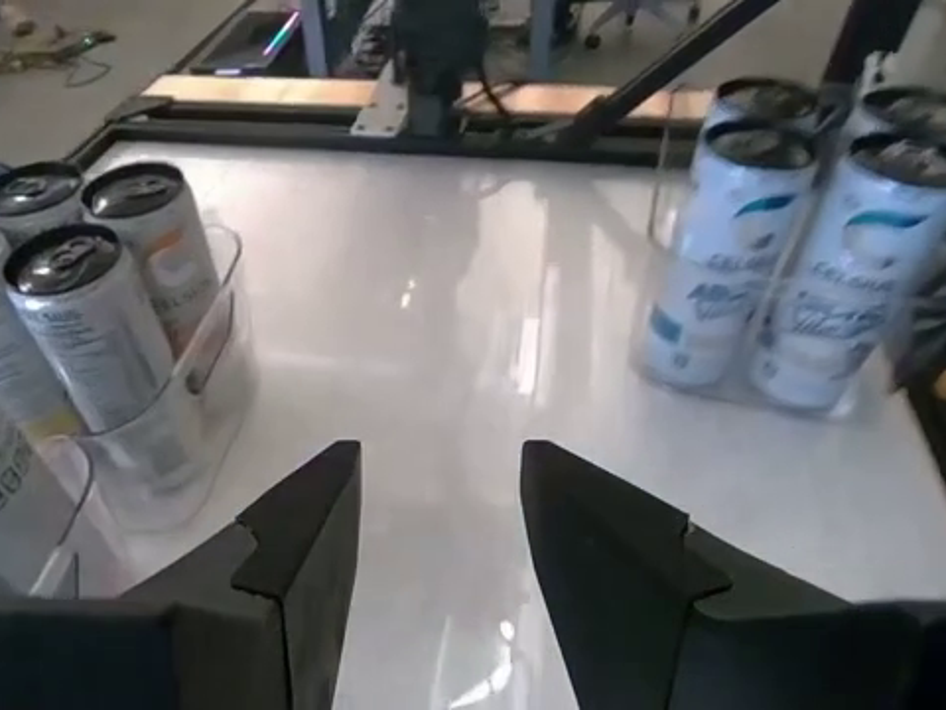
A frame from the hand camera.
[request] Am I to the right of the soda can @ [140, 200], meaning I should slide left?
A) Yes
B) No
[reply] A) Yes
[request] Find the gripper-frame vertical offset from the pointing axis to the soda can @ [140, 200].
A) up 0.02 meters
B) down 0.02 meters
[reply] A) up 0.02 meters
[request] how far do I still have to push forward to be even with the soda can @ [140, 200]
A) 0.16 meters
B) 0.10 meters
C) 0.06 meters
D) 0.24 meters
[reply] D) 0.24 meters
